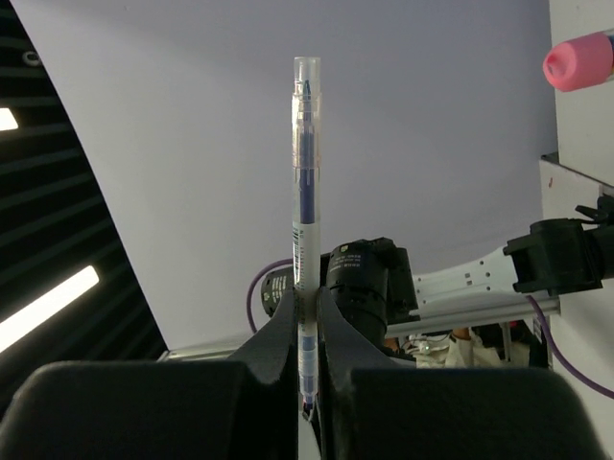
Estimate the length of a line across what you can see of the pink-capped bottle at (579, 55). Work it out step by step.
Physical span ≈ 4.0 cm
Opposite edges: (575, 38), (587, 87)
Span in pixels = √((587 − 575)² + (87 − 38)²) = 50 px
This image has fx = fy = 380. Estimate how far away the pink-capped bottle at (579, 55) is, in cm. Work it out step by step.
Distance = focal length × physical span / span in pixels = 380 × 4.0 / 50 = 30.4 cm
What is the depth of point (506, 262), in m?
0.460
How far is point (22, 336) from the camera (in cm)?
171.0
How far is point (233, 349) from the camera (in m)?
0.915
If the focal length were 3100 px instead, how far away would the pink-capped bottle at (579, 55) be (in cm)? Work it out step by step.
Distance = focal length × physical span / span in pixels = 3100 × 4.0 / 50 = 248.0 cm
